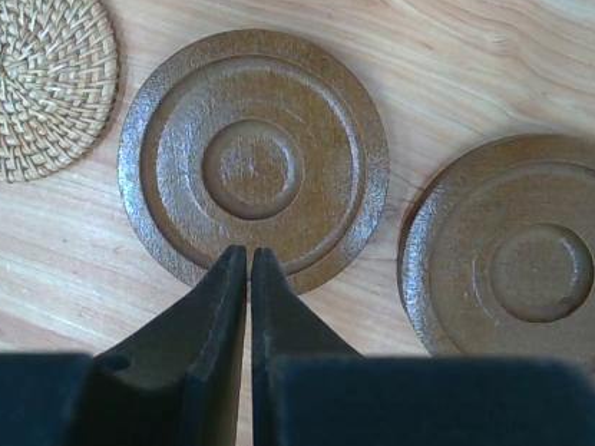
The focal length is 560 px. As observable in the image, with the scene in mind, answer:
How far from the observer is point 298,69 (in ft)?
0.702

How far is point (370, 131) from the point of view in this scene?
0.218m

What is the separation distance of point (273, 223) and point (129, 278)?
0.070 meters

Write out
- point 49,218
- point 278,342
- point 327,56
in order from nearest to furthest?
1. point 278,342
2. point 327,56
3. point 49,218

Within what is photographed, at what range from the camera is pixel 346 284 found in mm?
239

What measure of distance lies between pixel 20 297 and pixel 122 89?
0.105 m

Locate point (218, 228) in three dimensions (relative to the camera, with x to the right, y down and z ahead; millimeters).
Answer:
(-32, 2, 228)

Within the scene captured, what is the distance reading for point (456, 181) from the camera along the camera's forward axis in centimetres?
22.0

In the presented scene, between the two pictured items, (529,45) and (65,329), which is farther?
(65,329)

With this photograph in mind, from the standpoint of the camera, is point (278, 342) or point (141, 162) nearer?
point (278, 342)

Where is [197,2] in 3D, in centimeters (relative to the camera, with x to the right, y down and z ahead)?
(-4.1, -9.1, 22.2)

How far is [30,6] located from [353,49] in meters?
0.133

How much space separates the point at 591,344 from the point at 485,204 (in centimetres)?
7.1

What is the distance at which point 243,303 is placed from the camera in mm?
109

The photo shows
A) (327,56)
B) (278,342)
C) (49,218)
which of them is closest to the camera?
(278,342)

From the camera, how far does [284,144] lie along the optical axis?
0.222m

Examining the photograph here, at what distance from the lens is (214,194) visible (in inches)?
8.93

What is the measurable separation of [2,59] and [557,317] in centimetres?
25.2

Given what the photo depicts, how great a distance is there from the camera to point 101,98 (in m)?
0.223

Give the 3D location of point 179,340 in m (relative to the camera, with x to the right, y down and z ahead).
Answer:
(-0.018, 0.018, 0.085)

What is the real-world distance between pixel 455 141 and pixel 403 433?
0.208 meters

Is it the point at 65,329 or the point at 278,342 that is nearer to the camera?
the point at 278,342

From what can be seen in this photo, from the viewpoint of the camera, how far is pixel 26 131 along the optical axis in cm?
22.8
